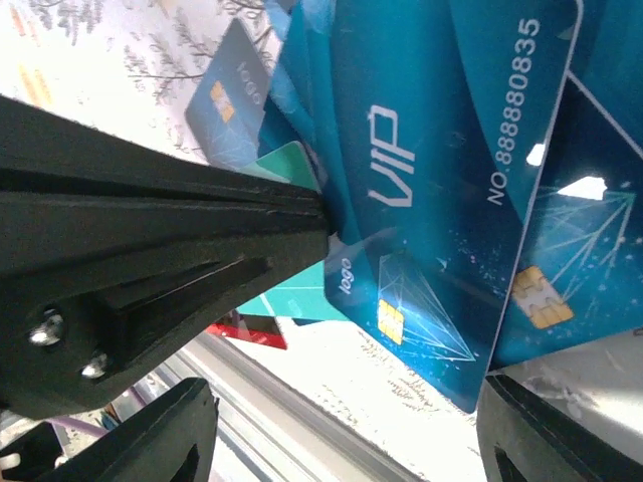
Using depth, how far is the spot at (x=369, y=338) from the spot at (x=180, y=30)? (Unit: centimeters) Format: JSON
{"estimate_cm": 11.0}
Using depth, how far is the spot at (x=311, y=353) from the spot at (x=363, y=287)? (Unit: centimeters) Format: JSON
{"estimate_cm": 5.7}
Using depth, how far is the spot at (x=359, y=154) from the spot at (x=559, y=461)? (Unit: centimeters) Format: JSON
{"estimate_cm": 6.4}
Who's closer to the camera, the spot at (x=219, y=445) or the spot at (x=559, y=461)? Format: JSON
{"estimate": "spot at (x=559, y=461)"}
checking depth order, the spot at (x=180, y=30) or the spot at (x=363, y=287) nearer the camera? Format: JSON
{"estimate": "spot at (x=363, y=287)"}
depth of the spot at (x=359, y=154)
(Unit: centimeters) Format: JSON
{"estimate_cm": 9.0}
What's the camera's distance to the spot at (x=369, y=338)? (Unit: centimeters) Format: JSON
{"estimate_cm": 12.5}
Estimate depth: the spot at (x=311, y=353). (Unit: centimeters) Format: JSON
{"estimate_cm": 15.6}
